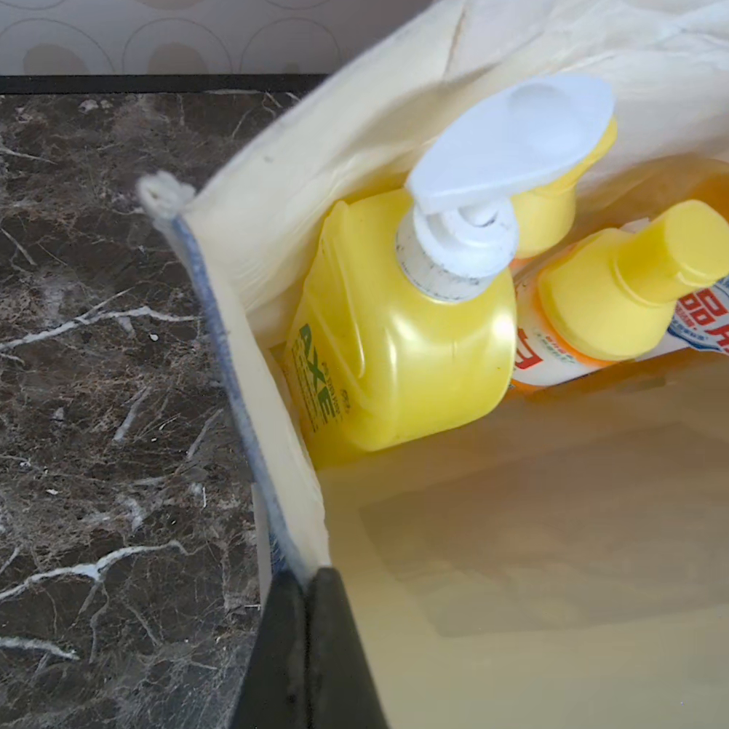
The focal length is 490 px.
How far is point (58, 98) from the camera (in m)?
0.434
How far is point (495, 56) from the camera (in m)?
0.130
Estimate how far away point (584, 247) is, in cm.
19.9
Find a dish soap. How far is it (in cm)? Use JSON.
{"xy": [399, 341], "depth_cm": 16.6}
